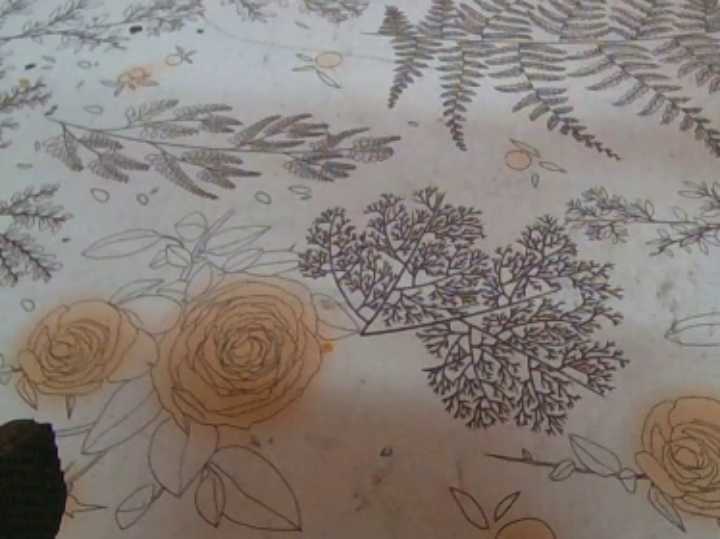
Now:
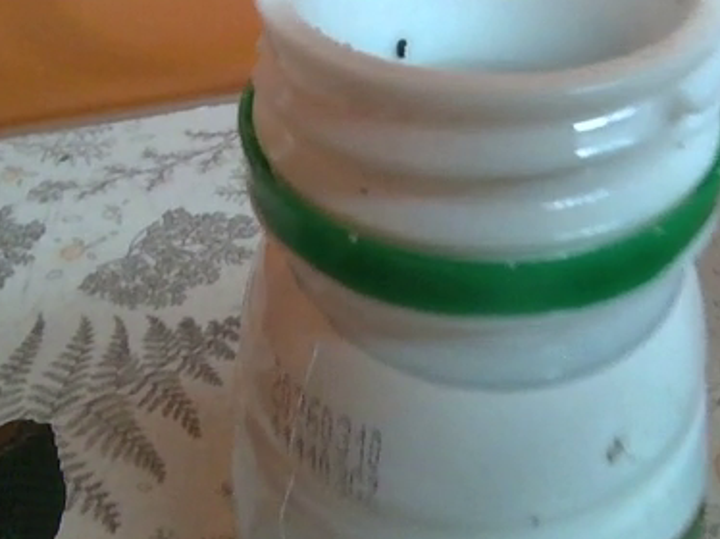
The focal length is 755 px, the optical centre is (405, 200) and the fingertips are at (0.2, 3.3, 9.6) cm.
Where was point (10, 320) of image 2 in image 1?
out of view
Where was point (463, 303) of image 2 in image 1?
out of view
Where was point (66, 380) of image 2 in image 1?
[649, 11]
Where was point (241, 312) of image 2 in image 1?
out of view
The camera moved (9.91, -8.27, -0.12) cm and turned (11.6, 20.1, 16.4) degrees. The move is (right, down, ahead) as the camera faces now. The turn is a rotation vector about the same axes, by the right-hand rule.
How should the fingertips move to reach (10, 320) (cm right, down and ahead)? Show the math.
In image 1: out of view, so can't triangulate
Depth ≈ 29.2 cm
Right of the camera = (x - centre x) × depth / focal length = (10 - 405) × 29.2 / 755 = -15.3 cm
Down from the camera = (y - centre y) × depth / focal length = (320 - 200) × 29.2 / 755 = 4.6 cm
From the fingertips = (right, down, depth) - fingertips = (-15.3, 4.6, 29.2) - (0.2, 3.3, 9.6) = (-15.5, 1.3, 19.6) cm
Is that point where the fingertips would close? no
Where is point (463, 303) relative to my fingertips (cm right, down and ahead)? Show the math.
In image 1: out of view, so can't triangulate
Depth ≈ 10.2 cm
Right of the camera = (x - centre x) × depth / focal length = (463 - 405) × 10.2 / 755 = 0.8 cm
Down from the camera = (y - centre y) × depth / focal length = (303 - 200) × 10.2 / 755 = 1.4 cm
From the fingertips = (right, down, depth) - fingertips = (0.8, 1.4, 10.2) - (0.2, 3.3, 9.6) = (0.6, -1.9, 0.6) cm
Is that point where the fingertips would close? maybe
